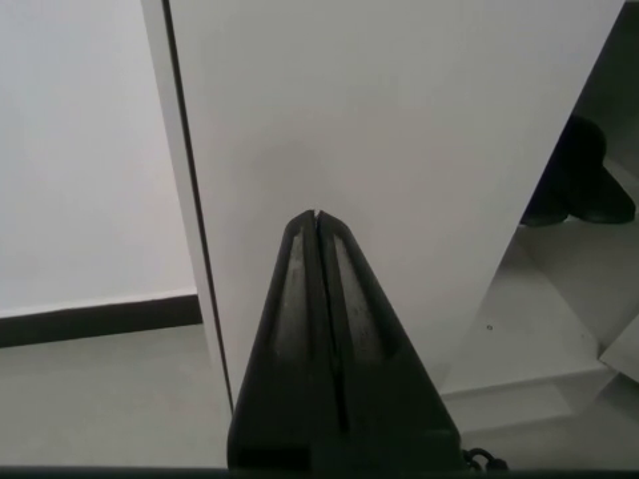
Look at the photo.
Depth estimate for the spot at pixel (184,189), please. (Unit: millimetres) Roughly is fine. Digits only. 255
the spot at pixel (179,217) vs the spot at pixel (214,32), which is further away spot at pixel (179,217)
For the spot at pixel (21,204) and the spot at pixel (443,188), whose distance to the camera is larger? spot at pixel (21,204)
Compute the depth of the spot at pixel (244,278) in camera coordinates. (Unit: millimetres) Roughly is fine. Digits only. 322
